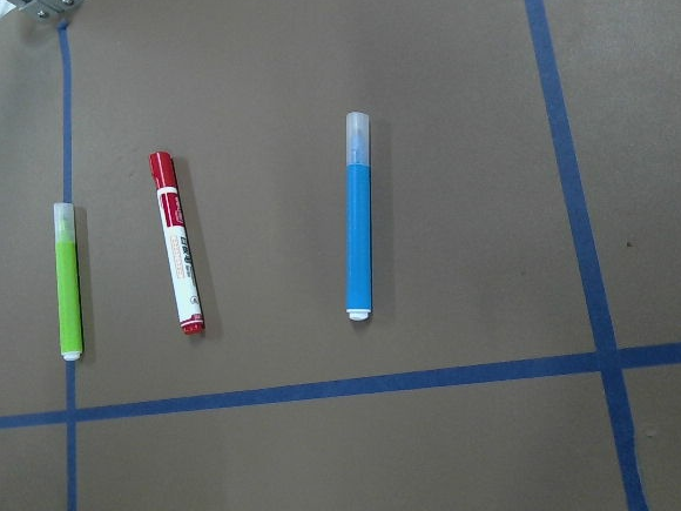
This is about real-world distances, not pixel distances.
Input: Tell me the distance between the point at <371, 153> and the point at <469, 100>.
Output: It comes to 6.9 cm.
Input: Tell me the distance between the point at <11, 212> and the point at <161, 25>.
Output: It comes to 22.6 cm.
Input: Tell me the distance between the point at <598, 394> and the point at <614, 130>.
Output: It comes to 14.1 cm.
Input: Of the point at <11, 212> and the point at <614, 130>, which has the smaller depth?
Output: It's the point at <614, 130>.
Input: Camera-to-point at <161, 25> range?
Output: Estimated at 45.6 cm.
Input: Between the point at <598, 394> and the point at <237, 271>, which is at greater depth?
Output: The point at <237, 271> is more distant.
